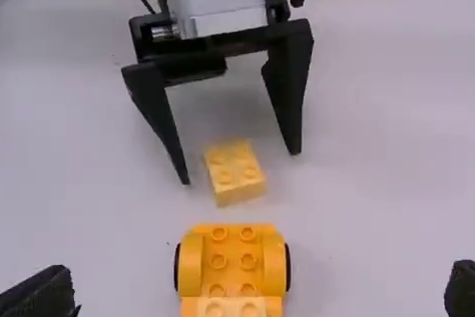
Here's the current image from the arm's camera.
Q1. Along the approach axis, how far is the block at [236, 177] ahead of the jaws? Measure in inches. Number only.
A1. 5.8

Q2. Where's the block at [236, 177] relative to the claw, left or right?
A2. left

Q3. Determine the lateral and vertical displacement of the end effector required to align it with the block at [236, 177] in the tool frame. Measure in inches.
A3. left by 0.6 and down by 2.3

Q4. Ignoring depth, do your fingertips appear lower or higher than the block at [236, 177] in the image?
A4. lower

